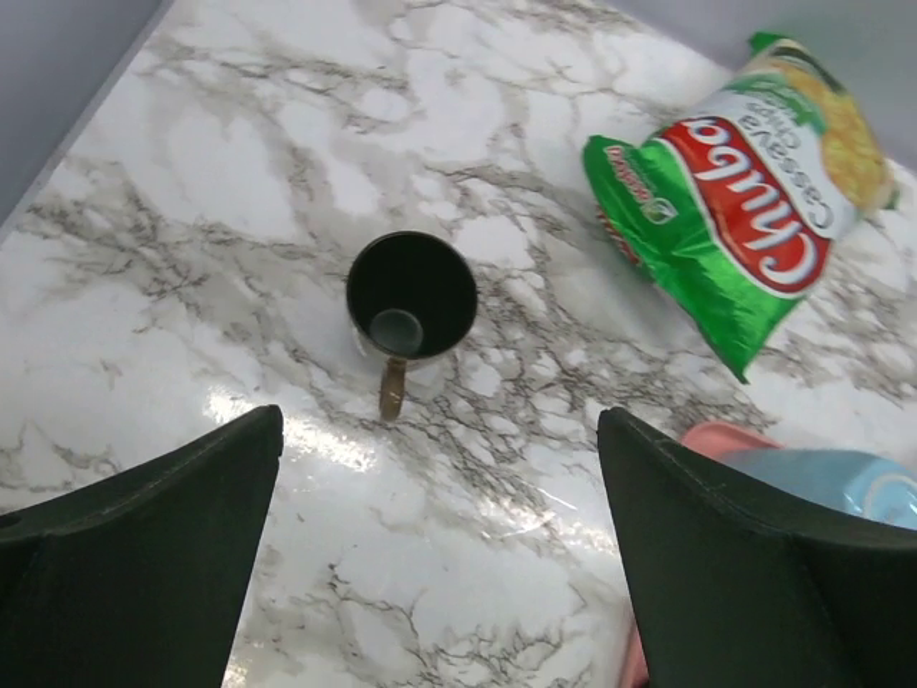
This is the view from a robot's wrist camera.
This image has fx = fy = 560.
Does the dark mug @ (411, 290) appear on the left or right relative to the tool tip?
left
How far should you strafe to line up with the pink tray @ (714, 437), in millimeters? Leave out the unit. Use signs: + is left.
-183
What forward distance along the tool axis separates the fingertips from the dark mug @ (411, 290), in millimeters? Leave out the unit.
159
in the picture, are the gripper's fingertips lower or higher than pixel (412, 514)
higher
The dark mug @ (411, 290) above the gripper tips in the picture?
yes
